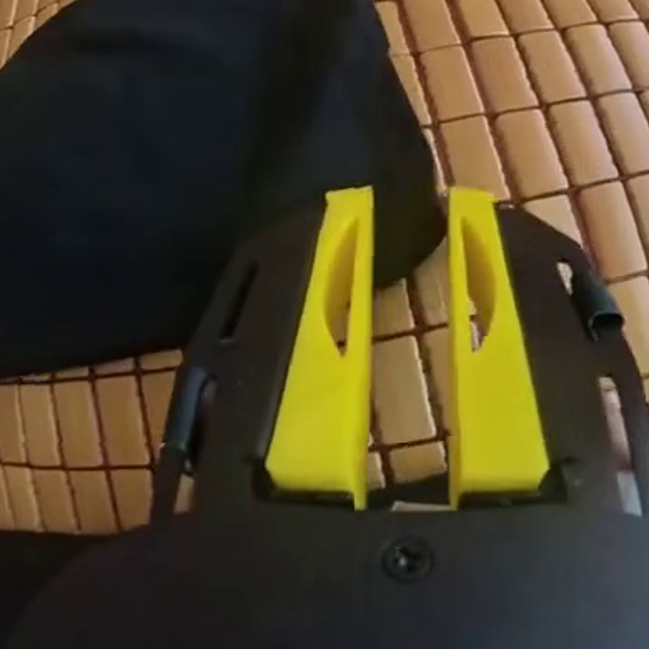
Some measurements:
Does the spot at pixel (90,346) or the spot at pixel (341,443) sit farther from the camera?
The spot at pixel (90,346)

If you measured straight from the spot at pixel (272,353) to the spot at pixel (14,260) with a ruler, what would you get (inches)?
7.0 inches

i need the depth for the spot at pixel (328,398)
Use inches.
3.0 inches

Assess if the spot at pixel (14,260) is at a larger distance from the camera than the spot at pixel (272,353). Return a boolean.
True

Quick one: depth of the spot at pixel (105,471) (inches)?
7.5 inches

Find the distance between the spot at pixel (20,310) and the camera. Use inches.
7.6 inches

